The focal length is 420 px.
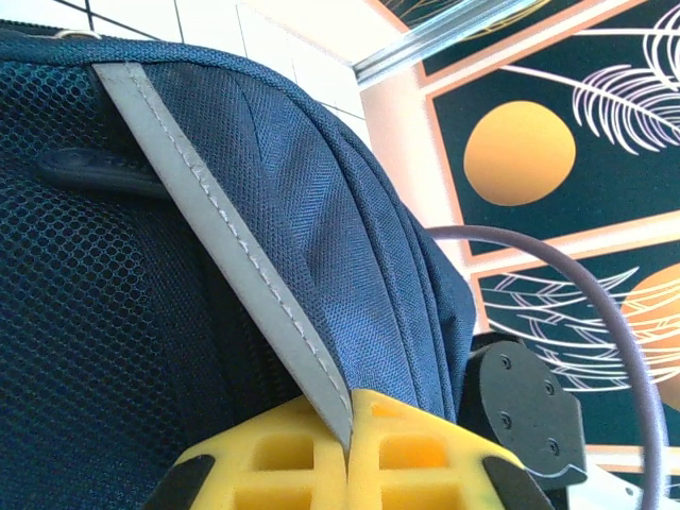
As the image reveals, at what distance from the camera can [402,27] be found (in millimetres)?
743

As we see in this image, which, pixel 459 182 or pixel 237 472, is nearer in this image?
pixel 237 472

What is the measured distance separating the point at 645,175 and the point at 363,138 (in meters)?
0.450

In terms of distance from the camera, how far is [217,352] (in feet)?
0.327

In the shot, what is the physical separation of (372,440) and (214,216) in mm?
49

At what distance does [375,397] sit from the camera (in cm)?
8.4

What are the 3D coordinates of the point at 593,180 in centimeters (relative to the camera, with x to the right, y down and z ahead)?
(40.8, -12.3, 66.6)

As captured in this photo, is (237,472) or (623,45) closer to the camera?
(237,472)

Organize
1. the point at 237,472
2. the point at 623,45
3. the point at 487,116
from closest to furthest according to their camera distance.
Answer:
1. the point at 237,472
2. the point at 623,45
3. the point at 487,116

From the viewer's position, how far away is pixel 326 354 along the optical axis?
7.7 centimetres

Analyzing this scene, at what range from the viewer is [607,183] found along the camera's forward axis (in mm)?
656

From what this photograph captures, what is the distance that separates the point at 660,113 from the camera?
61.2cm

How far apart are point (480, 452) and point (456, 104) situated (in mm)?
798

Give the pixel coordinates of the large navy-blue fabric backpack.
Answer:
(361, 213)

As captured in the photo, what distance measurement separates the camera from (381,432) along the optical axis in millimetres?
71

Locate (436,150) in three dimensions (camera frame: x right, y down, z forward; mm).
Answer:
(187, -204, 799)

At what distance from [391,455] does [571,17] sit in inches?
31.78

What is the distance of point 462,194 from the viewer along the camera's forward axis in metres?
0.779
